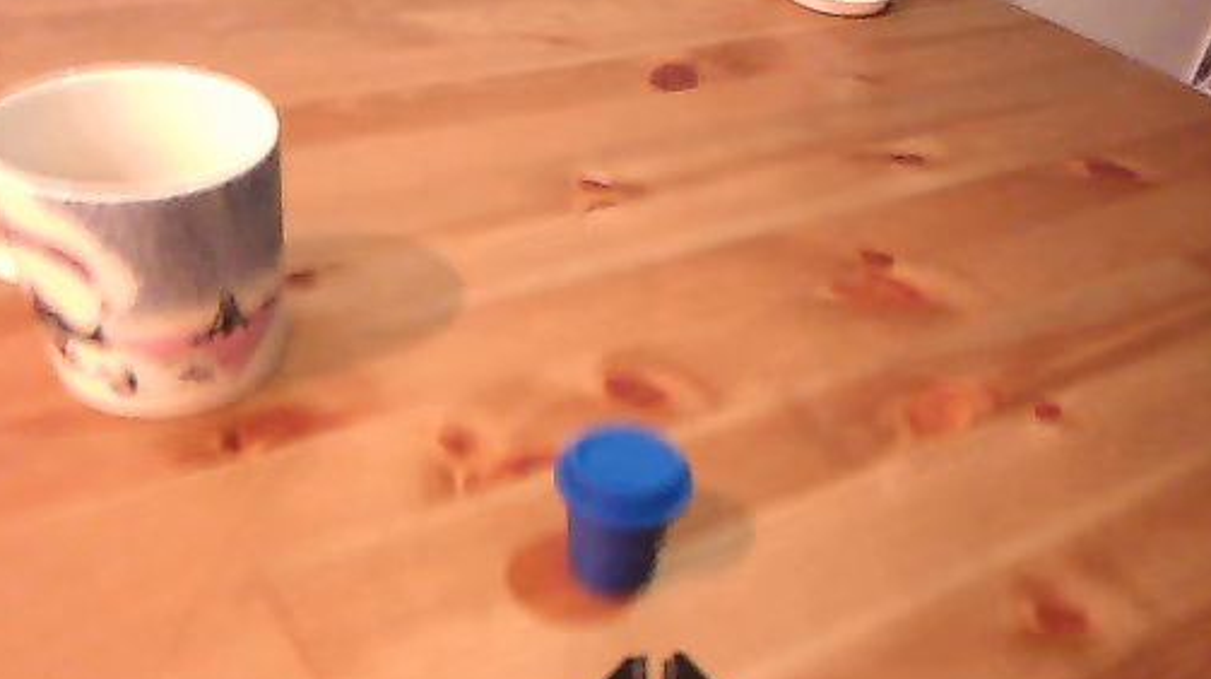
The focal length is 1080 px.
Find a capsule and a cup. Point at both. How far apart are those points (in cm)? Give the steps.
Capsule: at (622, 511), depth ≈ 27.5 cm
Cup: at (131, 227), depth ≈ 29.2 cm
Offset across the image ≈ 15.1 cm
Depth offset = 29.2 - 27.5 = 1.7 cm
Straight-line distance = √(offset across the image² + depth offset²) = √(15.1² + 1.7²) = 15.2 cm
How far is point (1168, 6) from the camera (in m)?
1.195
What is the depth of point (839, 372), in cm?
40.0
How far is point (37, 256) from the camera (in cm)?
30.2
